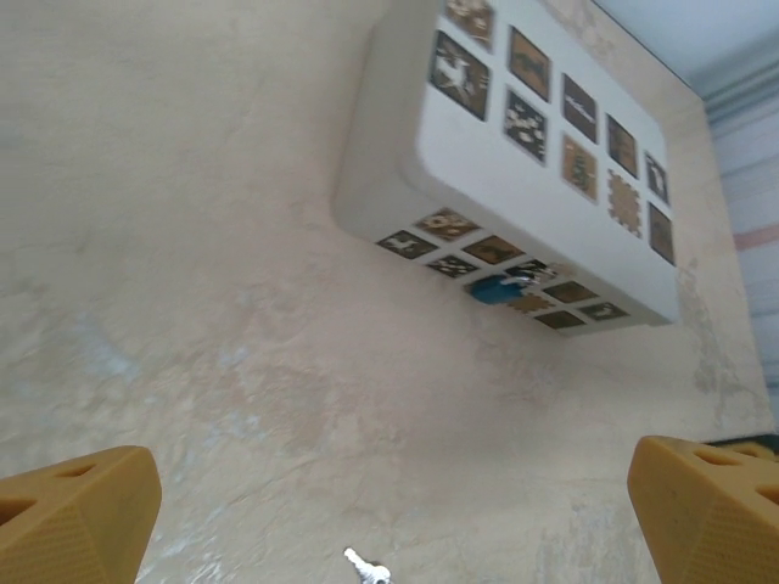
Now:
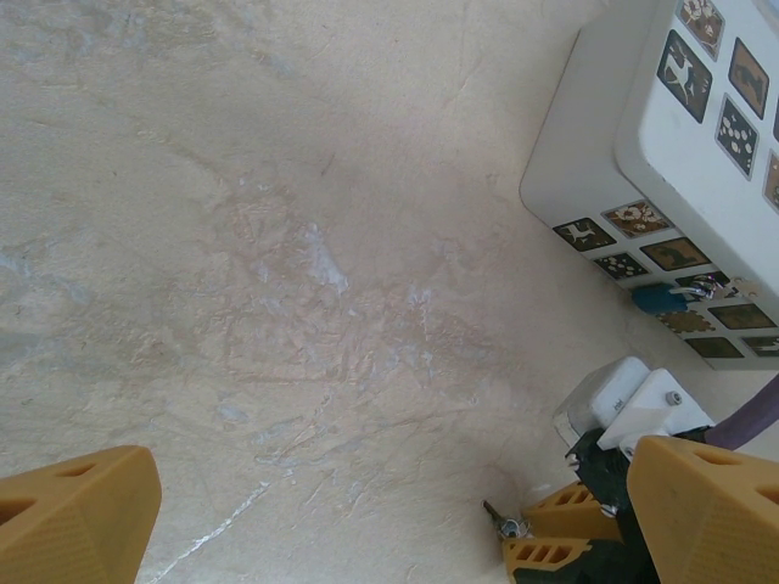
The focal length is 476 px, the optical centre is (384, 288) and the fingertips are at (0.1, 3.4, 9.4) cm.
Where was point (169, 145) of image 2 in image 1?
out of view
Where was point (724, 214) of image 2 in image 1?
[524, 208]
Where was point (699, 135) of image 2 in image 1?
[484, 134]
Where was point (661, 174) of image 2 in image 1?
[449, 183]
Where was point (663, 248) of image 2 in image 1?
[482, 246]
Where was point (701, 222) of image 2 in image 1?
[501, 220]
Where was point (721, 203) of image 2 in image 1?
[518, 197]
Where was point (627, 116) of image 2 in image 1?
[406, 128]
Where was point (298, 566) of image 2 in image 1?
out of view
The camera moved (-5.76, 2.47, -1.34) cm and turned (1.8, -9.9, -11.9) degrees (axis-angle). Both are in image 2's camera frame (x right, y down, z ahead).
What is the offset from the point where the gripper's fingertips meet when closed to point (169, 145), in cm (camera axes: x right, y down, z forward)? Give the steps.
Match in image 1: out of view, so can't triangulate
Estimated depth ≈ 20.0 cm
Right of the camera = (x - centre x) × depth / focal length = (169 - 384) × 20.0 / 476 = -9.0 cm
Down from the camera = (y - centre y) × depth / focal length = (145 - 288) × 20.0 / 476 = -6.0 cm
From the fingertips = (right, down, depth) - fingertips = (-9.0, -6.0, 20.0) - (0.1, 3.4, 9.4) = (-9.1, -9.4, 10.6) cm
If I closed now, would that point be between the fingertips? no
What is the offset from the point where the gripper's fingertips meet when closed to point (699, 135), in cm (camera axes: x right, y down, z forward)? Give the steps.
Match in image 1: (484, 134)
Lens distortion: small
Corrected for the turn = (484, 134) rotated by (-1.8, 9.9, 11.9) degrees = (602, 176)
Shift in x = 602 - 699 = -97 px
Pixels from centre = 602 - 384 = 218 px
Depth = (focal length × move right - pixels from centre × move ahead) / shift = (476 × (-5.76) - 218 × (-1.34)) / (-97) = (-2741.76 - (-292.12)) / (-97) = -2449.64 / (-97) = 25.3 cm
Right of the camera ≈ 17.0 cm
Down from the camera ≈ -8.3 cm
From the fingertips = (right, down, depth) - fingertips = (17.0, -8.3, 25.3) - (0.1, 3.4, 9.4) = (16.9, -11.7, 15.9) cm
If I closed now, would that point be between the fingertips? no
